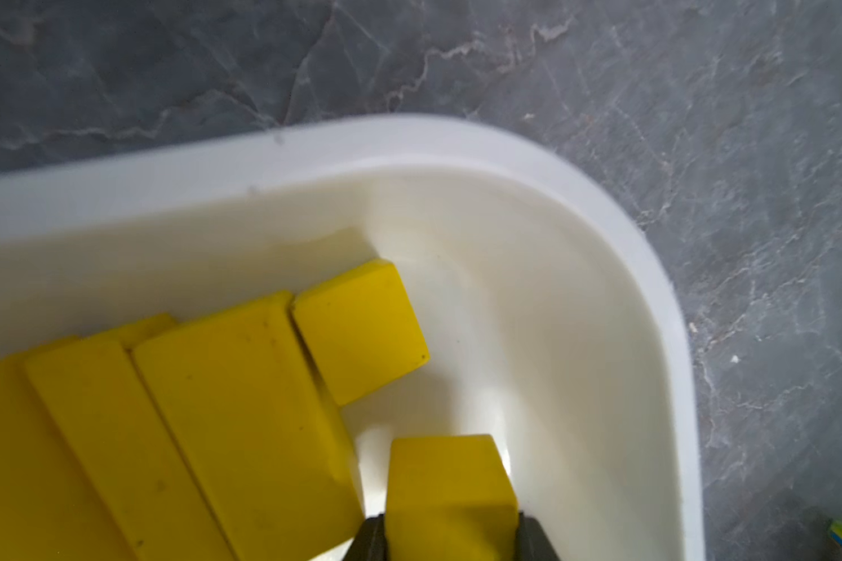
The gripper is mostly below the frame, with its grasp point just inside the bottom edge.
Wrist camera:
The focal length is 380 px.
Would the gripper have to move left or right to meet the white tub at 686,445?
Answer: right
